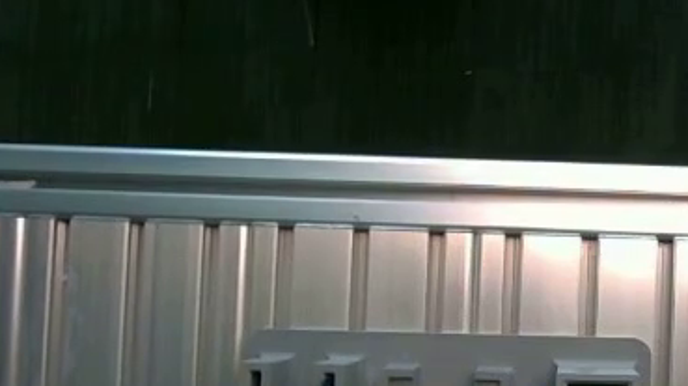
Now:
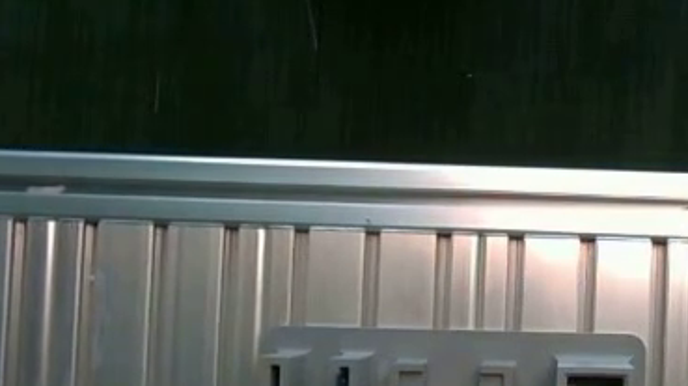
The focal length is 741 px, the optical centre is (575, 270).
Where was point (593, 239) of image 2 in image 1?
[596, 237]
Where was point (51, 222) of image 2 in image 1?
[20, 219]
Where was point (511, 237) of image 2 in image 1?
[508, 235]
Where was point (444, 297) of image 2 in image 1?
[437, 298]
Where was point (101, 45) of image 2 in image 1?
[93, 42]
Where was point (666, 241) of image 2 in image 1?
[673, 239]
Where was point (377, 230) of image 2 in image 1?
[366, 227]
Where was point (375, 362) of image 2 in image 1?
[363, 368]
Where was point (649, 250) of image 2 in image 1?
[655, 249]
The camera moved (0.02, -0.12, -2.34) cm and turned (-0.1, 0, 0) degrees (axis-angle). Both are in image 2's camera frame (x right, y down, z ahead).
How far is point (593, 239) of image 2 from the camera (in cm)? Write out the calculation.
Match in image 1: (596, 237)
Lens distortion: small
With the camera's turn undone = (596, 237) rotated by (0.1, 0, 0) degrees = (596, 236)
Disparity in x = 596 − 593 = 3 px, too small to triangulate
Estimated depth ≈ 41.0 cm
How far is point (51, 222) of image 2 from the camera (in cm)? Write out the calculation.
Match in image 1: (20, 219)
Lens distortion: too large to triangulate
Estimated depth ≈ 40.5 cm
